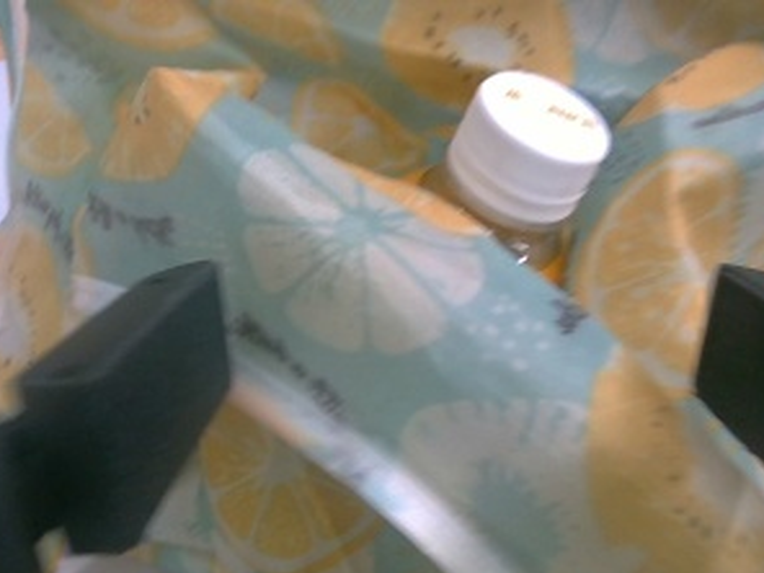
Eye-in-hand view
1. What displacement of the lemon cloth located at (468,460), in camera-frame left/right, up/down and forward/back, would make it coincide with the white cap located at (530,145)? Answer in inches.
0.5 right; 2.2 up; 0.8 forward
2. Is the white cap located at (530,145) thinner than 0.6 inches across?
no
